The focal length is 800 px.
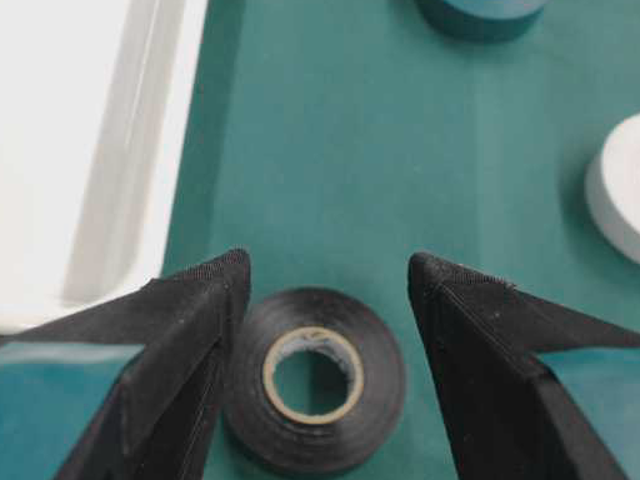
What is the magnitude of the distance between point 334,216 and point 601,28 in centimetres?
18.9

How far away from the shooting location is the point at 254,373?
0.938 ft

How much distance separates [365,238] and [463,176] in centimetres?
5.8

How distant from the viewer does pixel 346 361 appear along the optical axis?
11.82 inches

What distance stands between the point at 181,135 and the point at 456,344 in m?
0.19

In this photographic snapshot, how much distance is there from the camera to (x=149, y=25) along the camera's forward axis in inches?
14.77

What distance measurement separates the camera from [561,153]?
375 mm

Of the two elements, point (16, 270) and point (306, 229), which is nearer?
point (16, 270)

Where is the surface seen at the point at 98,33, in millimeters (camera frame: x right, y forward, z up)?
(-103, 369, 96)

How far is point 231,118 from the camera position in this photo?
35.7 centimetres

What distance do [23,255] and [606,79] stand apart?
28.9 cm

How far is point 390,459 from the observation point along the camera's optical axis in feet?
0.97

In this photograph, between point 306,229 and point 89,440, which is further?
point 306,229

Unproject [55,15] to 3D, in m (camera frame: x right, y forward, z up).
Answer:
(-0.123, 0.369, 0.105)

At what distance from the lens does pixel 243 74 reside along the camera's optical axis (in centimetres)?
37.0

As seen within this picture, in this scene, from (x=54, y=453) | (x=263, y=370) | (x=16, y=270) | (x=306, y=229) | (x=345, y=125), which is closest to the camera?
(x=54, y=453)

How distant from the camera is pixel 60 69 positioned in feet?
1.17

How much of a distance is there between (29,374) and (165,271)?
224 mm

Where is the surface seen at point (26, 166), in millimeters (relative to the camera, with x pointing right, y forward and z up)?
(-123, 331, 31)

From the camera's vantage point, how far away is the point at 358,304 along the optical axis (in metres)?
0.30

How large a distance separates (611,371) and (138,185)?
23.9 centimetres

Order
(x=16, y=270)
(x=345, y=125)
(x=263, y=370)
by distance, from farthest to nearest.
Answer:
1. (x=345, y=125)
2. (x=16, y=270)
3. (x=263, y=370)

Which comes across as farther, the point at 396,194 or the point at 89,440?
the point at 396,194
